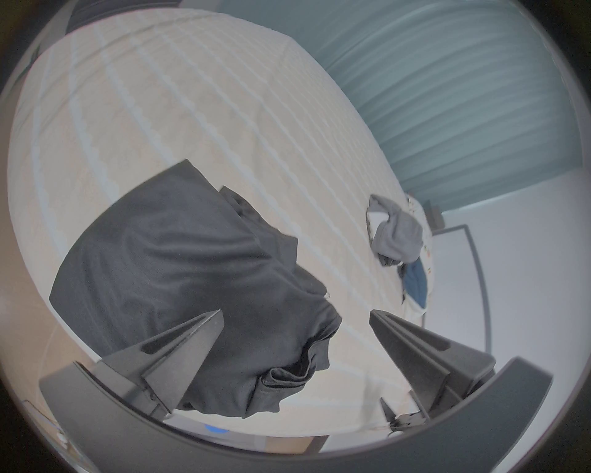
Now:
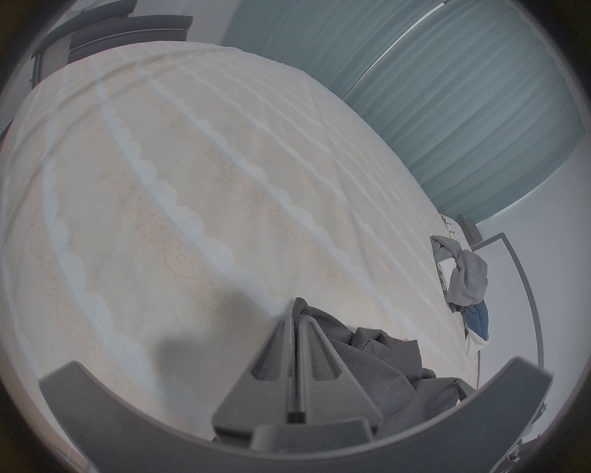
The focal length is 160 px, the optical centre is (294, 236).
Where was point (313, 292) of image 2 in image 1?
[201, 164]
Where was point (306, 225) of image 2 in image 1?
[211, 133]
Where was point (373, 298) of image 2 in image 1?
[254, 188]
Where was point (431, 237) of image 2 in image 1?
[371, 195]
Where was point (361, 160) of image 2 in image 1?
[300, 112]
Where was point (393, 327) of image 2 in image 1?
[273, 218]
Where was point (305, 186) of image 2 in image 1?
[222, 114]
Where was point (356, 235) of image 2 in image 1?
[255, 149]
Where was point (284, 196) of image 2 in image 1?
[203, 117]
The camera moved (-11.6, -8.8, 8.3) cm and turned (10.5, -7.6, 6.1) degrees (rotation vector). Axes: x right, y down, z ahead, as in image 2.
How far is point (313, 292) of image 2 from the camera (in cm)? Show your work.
Same point in image 1: (201, 164)
Lens distortion: too large to triangulate
Depth ≈ 11.9 cm
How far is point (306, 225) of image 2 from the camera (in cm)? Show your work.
Same point in image 1: (211, 133)
Lens distortion: too large to triangulate
Depth ≈ 14.6 cm
